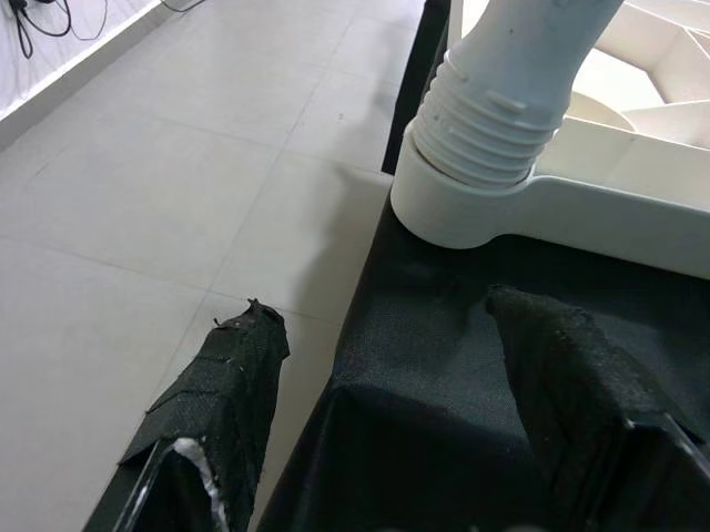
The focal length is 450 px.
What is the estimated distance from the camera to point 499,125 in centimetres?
17.1

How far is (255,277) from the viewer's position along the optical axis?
3.260 feet

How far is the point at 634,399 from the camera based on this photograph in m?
0.062

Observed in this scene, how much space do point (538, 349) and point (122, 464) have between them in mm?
71

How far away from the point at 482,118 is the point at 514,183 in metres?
0.039

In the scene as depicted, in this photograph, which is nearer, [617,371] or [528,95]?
[617,371]

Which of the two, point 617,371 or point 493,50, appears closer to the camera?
point 617,371

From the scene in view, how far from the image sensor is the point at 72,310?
875 millimetres

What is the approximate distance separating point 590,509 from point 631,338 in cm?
17.5

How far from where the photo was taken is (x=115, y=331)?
86.5 cm

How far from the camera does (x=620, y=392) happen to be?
6.3 cm

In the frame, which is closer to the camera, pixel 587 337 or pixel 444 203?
pixel 587 337

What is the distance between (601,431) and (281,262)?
3.249 ft

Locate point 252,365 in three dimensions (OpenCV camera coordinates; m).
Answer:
(-0.018, 0.018, 0.077)

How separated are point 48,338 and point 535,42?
0.957m

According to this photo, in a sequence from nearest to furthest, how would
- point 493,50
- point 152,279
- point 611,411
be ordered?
point 611,411
point 493,50
point 152,279

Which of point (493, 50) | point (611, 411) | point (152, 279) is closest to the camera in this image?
point (611, 411)

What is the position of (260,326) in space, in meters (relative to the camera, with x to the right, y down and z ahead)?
(-0.019, 0.013, 0.090)

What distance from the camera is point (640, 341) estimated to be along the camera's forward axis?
0.211 metres

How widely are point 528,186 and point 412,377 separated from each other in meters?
0.099

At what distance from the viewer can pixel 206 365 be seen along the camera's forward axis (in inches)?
2.94

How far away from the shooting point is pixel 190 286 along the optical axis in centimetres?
95.4

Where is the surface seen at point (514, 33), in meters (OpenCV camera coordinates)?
(0.055, -0.080, 0.155)
